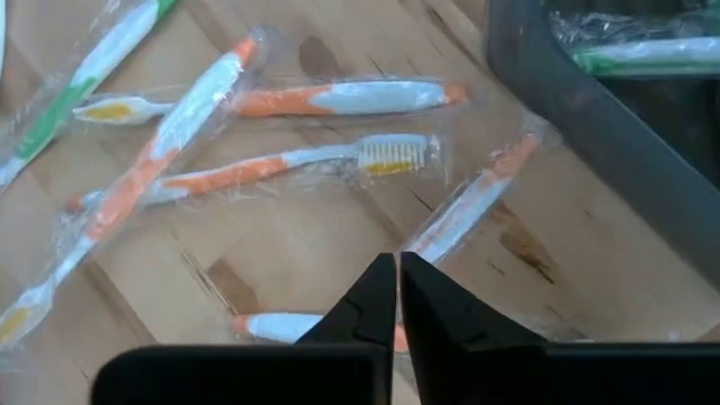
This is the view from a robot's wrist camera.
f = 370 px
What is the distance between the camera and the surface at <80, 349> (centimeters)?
The surface at <80, 349> sits about 18.8 centimeters away.
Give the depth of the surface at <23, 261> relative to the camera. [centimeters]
About 19.3 centimeters.
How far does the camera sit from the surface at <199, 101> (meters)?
Roughly 0.167 meters from the viewpoint.
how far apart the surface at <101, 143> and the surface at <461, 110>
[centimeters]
approx 18.3 centimeters
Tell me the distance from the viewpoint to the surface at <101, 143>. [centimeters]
I'd estimate 18.8 centimeters.
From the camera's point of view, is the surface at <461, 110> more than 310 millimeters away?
no
